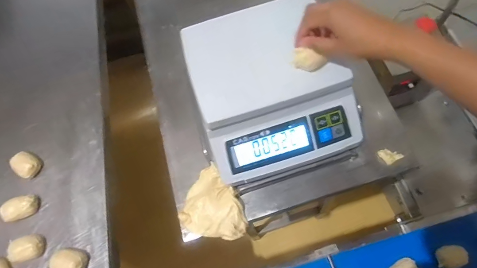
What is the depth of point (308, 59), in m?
0.472
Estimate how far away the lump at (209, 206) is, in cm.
54.3
